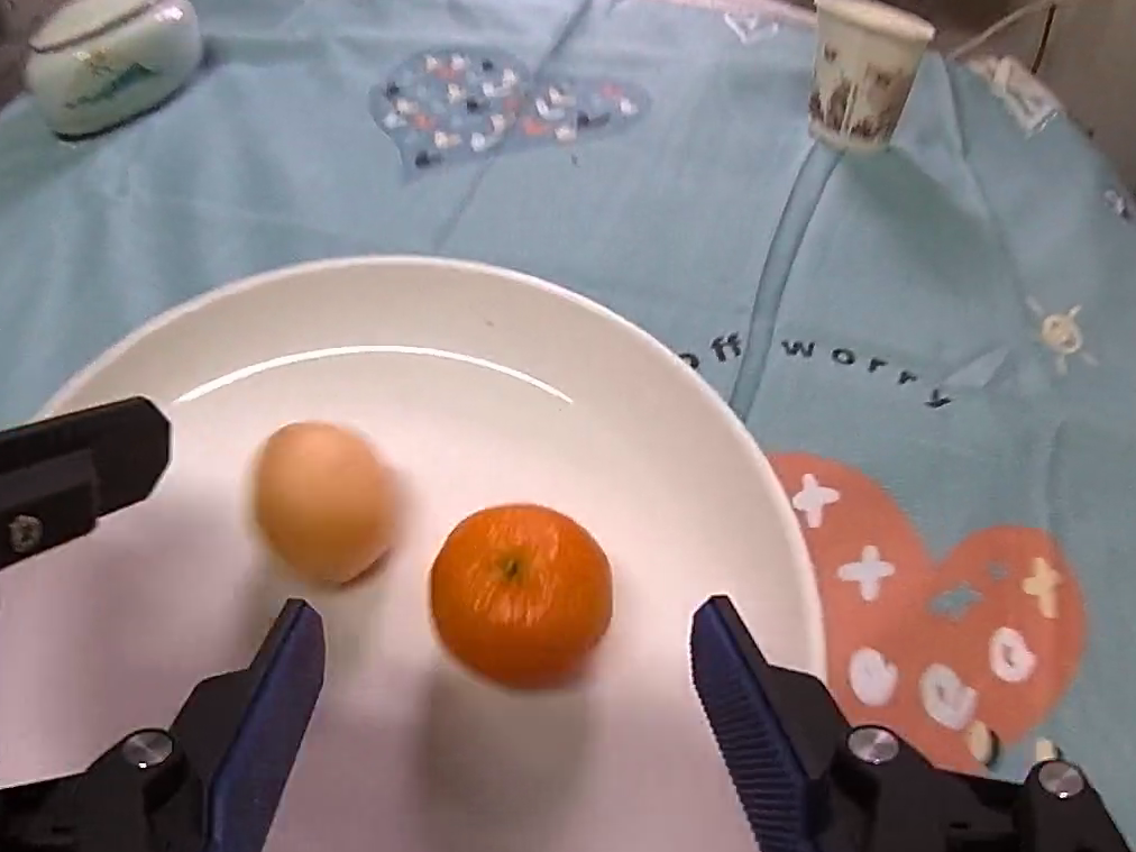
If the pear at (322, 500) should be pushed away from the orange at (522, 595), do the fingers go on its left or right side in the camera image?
right

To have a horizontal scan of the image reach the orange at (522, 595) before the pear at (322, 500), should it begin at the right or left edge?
right

